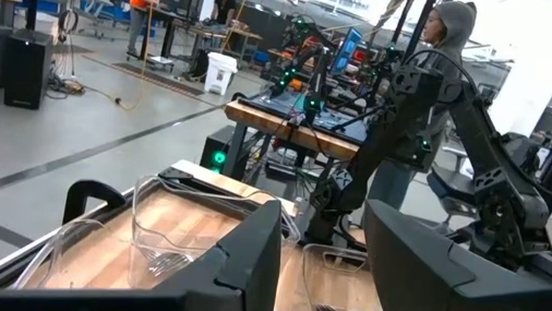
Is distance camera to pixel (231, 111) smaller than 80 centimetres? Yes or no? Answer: no
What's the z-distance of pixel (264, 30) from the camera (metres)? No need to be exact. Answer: Roughly 5.51 metres.
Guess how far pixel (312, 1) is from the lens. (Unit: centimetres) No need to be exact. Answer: Close to 527 centimetres.
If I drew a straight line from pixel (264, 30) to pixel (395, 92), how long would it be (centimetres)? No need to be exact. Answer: Just about 527 centimetres.
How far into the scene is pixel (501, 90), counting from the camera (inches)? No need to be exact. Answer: I'd estimate 188 inches.
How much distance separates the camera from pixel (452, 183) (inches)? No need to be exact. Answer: 108 inches or so.
